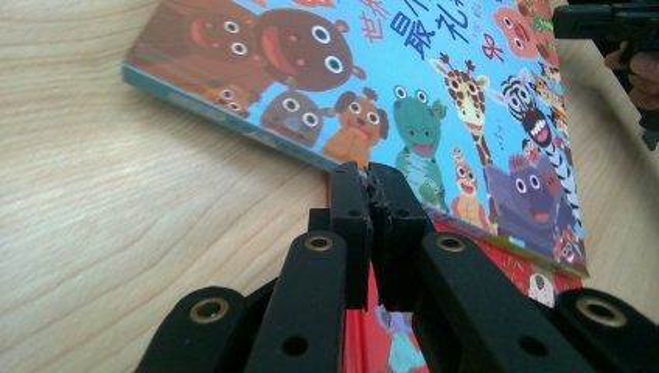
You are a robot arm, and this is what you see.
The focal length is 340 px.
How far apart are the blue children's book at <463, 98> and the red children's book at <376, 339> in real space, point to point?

around 5.6 inches

